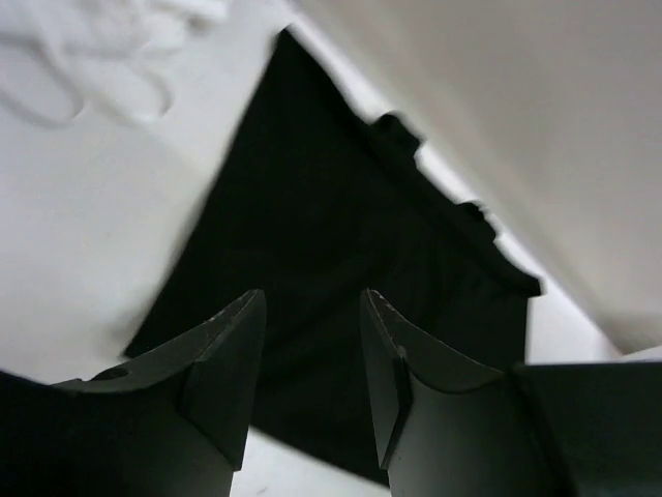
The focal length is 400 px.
What's the camera's distance to pixel [200, 168] (meters)? Roughly is fine. Return JSON.
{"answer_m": 0.27}
What's the camera's distance to pixel [434, 30] (meters)? Roughly is fine. Return JSON.
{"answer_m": 0.37}
What's the camera's distance to pixel [98, 30] (meters)? Roughly is fine. Return JSON.
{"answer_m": 0.23}
What's the camera's distance to pixel [462, 291] (meters)? Roughly is fine. Return JSON.
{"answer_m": 0.41}
What's the camera's distance to pixel [272, 475] (meters)? Roughly is fine. Return JSON.
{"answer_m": 0.26}
What's the camera's distance to pixel [16, 318] (meters)? Roughly is fine. Return JSON.
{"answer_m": 0.19}
